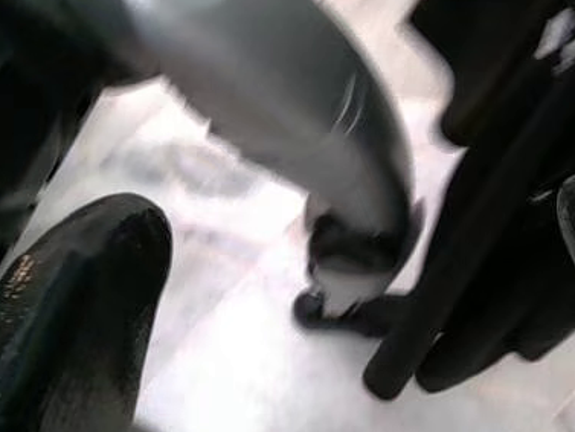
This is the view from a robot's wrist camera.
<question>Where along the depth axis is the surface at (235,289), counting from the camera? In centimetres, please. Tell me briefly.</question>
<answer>87 cm or so.</answer>
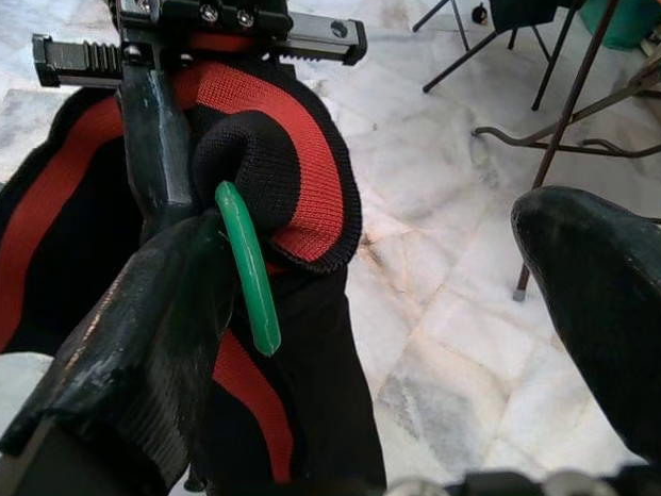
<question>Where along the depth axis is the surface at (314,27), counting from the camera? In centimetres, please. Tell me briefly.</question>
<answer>14 cm or so.</answer>
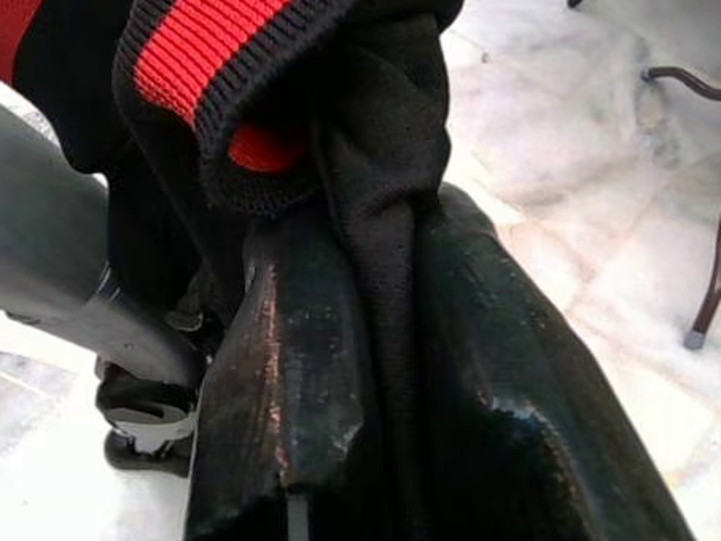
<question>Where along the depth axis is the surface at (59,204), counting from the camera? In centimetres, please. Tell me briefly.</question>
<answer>30 cm or so.</answer>
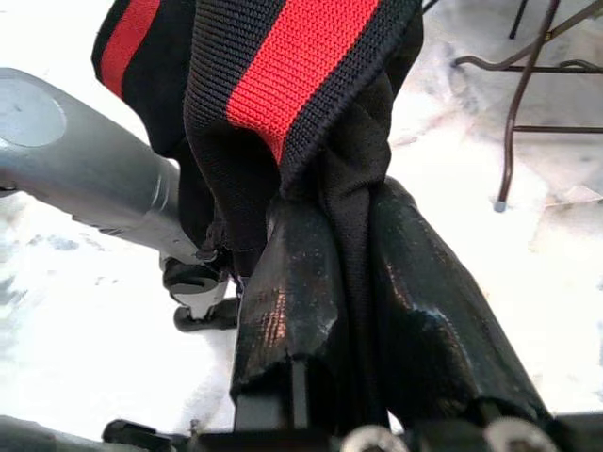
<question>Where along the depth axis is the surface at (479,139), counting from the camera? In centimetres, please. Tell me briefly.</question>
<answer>109 cm or so.</answer>
